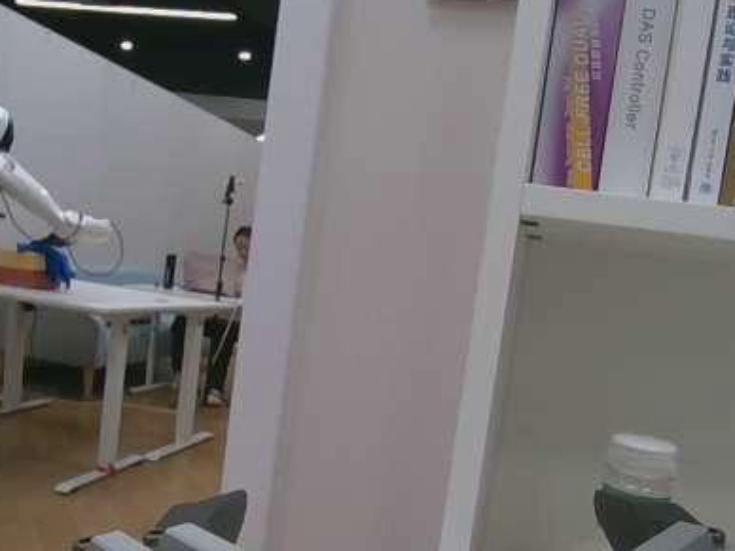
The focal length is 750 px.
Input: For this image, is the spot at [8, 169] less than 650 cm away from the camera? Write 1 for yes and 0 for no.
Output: 1
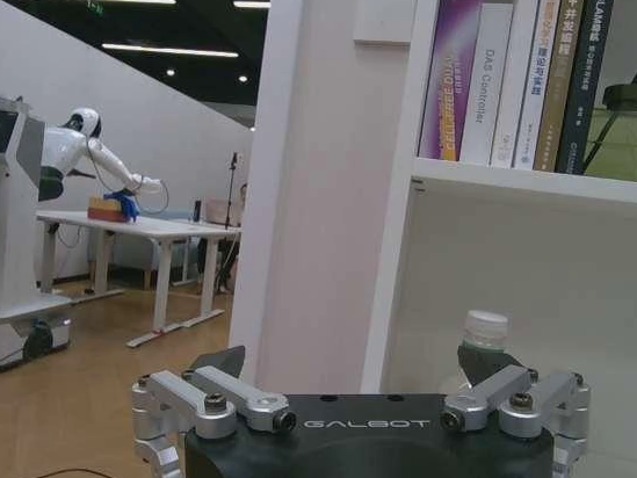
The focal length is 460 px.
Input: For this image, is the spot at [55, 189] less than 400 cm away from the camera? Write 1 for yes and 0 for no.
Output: 1
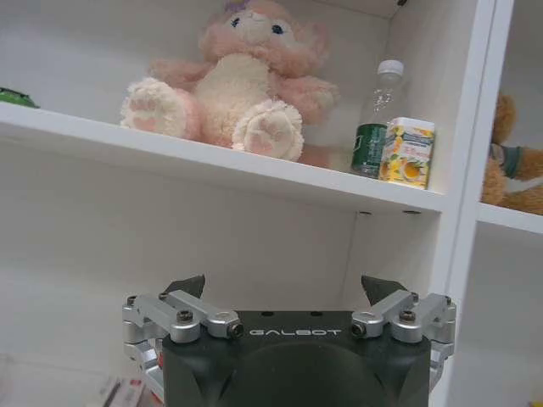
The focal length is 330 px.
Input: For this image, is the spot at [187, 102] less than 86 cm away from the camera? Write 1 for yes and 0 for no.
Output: 1
